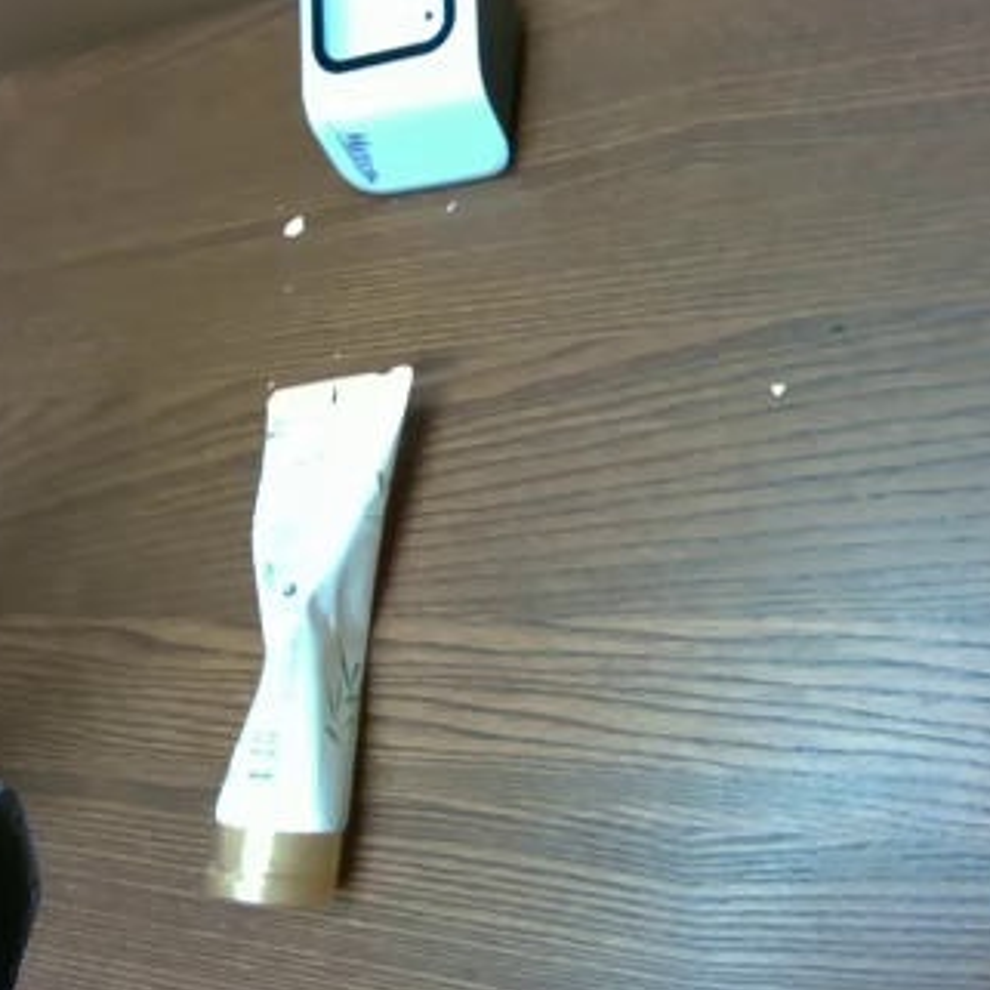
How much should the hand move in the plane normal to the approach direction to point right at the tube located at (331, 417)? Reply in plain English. It's 8.3 centimeters left and 9.2 centimeters down in the gripper's frame.
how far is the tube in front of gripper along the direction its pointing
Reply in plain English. Looks like 34.5 centimeters.
